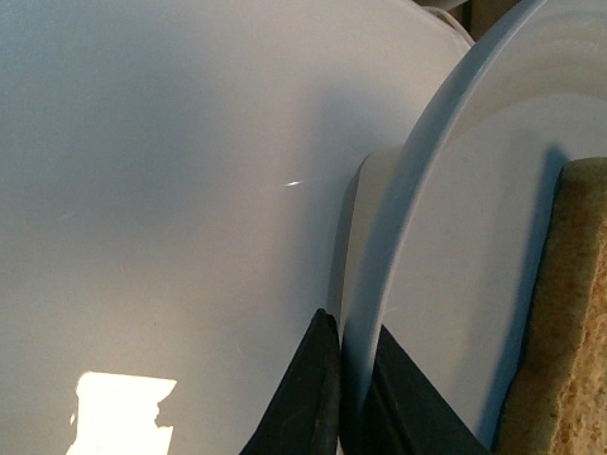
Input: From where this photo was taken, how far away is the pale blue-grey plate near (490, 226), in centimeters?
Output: 12.7
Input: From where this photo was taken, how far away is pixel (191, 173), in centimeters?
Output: 40.9
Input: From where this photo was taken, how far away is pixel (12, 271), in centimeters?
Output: 33.0
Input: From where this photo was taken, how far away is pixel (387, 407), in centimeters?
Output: 7.4
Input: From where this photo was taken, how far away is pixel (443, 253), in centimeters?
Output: 11.7
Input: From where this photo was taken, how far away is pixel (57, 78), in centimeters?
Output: 35.8
